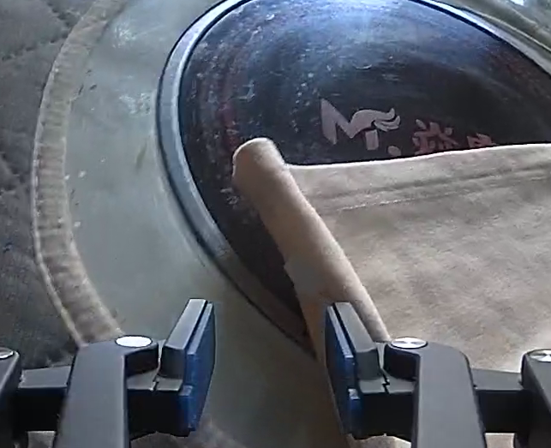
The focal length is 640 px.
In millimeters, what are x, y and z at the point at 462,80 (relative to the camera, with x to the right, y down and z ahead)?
(92, -69, 300)

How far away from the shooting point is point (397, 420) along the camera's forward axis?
0.104 m

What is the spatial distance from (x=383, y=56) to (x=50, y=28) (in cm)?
15.2

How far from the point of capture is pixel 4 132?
0.654ft

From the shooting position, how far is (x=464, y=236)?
0.231 metres

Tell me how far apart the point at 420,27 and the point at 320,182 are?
0.461ft

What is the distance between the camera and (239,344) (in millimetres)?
183

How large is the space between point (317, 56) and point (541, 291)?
0.140m

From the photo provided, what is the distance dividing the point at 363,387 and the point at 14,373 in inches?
2.27

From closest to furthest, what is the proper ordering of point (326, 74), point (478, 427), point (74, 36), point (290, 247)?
point (478, 427)
point (290, 247)
point (74, 36)
point (326, 74)

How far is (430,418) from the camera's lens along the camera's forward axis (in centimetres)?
8.2

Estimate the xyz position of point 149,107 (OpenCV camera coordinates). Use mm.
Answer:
(-46, -42, 228)

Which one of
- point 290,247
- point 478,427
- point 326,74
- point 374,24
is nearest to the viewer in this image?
point 478,427

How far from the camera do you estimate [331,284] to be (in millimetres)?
180

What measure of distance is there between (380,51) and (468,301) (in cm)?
13.6

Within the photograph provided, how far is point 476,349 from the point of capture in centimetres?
20.1

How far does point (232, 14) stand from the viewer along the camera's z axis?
278mm

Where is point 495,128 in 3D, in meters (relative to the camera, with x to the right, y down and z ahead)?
(0.103, -0.043, 0.284)

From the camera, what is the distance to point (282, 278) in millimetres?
202

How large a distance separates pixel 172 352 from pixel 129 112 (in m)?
0.130

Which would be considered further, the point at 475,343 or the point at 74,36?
the point at 74,36

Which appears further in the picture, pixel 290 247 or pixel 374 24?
pixel 374 24

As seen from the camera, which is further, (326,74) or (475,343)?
(326,74)
